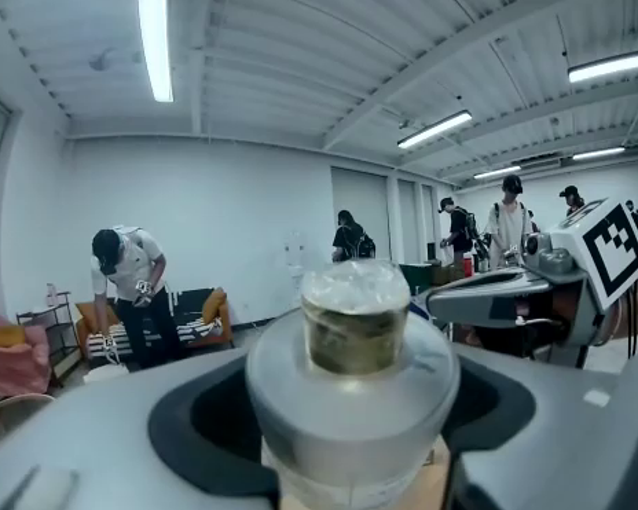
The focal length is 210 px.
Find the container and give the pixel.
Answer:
[351,366]

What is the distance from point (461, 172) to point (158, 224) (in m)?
6.468

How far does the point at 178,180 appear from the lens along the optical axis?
254.9 centimetres

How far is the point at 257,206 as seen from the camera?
309.3 centimetres

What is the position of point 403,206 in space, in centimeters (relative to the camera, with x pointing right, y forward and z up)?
(213.8, 489.4, 123.5)

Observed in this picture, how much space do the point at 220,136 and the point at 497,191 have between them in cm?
644.6

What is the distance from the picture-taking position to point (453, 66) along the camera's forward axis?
144.8 cm

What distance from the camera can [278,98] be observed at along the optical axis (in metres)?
2.213

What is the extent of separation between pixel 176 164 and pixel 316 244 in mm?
2455

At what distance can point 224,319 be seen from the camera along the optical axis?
224.5cm

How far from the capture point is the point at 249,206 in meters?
3.029

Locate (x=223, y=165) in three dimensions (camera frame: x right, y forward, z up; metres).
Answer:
(-1.435, 2.832, 1.290)

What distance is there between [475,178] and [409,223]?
244.0cm

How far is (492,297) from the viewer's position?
135 millimetres

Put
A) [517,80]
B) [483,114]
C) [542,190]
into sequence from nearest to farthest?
[517,80]
[483,114]
[542,190]

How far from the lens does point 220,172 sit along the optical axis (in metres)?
2.821

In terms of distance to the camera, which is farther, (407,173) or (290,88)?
(407,173)

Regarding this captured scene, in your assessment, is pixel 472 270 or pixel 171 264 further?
pixel 171 264
